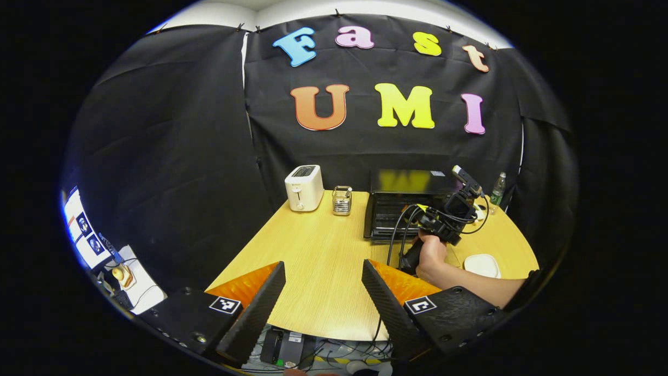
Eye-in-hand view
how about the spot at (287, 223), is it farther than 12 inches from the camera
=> yes
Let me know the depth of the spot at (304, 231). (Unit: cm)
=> Looks like 57.9 centimeters.
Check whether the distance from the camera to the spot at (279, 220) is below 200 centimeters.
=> yes
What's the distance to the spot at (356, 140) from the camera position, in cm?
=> Somewhere near 88.4 centimeters.
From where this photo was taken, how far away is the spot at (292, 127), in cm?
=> About 84.8 centimeters.
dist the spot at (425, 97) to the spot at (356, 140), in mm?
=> My estimate is 497 millimeters.
